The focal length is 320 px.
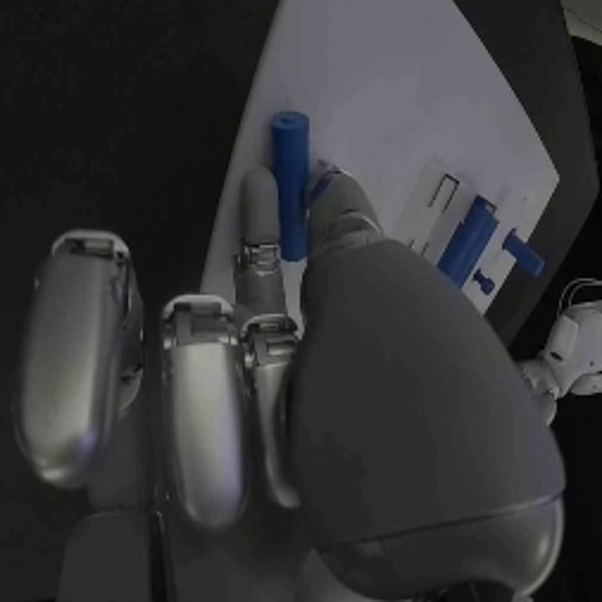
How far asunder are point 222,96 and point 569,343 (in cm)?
46.4

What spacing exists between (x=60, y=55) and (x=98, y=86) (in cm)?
1.5

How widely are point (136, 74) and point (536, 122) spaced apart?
0.295 meters

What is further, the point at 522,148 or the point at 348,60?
the point at 522,148

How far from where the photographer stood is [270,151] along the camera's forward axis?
0.400 ft

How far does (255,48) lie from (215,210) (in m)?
0.054

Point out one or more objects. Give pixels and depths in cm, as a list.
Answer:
- peg (289, 146): 11.3 cm

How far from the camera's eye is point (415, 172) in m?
0.169

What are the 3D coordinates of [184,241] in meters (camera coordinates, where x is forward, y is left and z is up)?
(0.129, 0.049, 0.019)

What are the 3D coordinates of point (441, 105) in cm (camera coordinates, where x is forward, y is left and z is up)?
(15.1, -7.7, 8.6)

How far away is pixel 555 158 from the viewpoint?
270 mm

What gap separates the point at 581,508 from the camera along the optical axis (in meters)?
0.631

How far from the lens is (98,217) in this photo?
106 millimetres

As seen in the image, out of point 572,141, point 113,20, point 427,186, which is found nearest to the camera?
point 113,20

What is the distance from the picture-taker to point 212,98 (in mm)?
103

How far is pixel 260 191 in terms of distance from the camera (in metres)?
0.120

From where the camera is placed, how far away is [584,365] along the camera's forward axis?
13.08 inches

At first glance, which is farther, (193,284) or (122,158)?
(193,284)
